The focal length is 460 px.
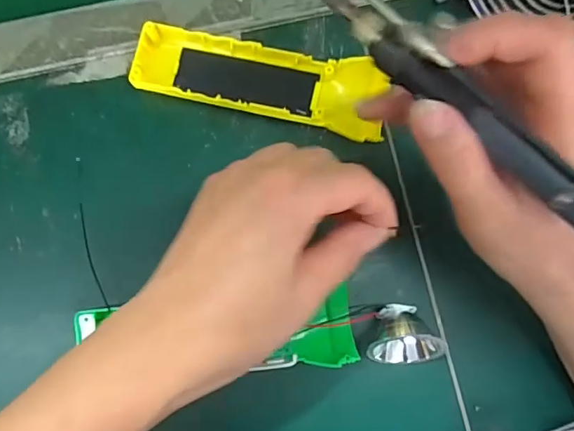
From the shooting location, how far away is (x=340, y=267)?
0.693 ft

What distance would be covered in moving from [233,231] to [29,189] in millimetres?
183

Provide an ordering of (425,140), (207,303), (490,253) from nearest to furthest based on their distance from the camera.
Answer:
1. (207,303)
2. (425,140)
3. (490,253)

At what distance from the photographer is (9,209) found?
284 mm

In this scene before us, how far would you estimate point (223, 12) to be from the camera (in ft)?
1.028

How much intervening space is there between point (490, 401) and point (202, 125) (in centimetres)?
25.2

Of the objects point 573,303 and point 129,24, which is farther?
point 129,24

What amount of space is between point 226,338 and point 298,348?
11.6 centimetres

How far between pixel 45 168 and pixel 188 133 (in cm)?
9.5

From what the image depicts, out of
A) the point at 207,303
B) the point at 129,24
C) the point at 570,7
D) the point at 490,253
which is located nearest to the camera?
the point at 207,303

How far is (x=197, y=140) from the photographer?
0.302 metres

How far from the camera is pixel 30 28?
0.300 meters

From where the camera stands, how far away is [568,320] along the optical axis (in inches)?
9.71

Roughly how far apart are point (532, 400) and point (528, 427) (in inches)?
0.63

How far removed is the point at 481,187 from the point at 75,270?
9.17 inches

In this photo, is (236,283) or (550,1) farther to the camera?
(550,1)

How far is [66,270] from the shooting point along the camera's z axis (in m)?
0.280

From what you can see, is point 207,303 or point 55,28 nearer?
point 207,303

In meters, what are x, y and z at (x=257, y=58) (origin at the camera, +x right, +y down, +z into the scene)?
(-0.020, -0.100, 0.298)

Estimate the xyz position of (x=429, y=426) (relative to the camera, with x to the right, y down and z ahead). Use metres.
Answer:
(0.087, 0.129, 0.287)

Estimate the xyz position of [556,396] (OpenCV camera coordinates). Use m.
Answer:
(0.165, 0.112, 0.298)

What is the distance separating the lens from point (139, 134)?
11.72 inches

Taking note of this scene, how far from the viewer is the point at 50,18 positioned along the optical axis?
30.4cm
